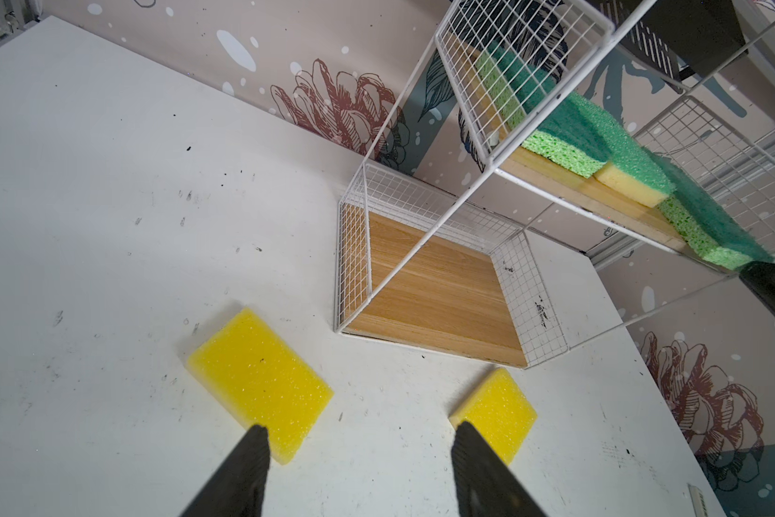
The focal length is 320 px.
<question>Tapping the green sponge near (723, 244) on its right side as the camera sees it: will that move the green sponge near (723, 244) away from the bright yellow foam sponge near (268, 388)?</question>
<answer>no</answer>
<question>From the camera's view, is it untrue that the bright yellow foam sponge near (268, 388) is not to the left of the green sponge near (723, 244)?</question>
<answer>yes</answer>
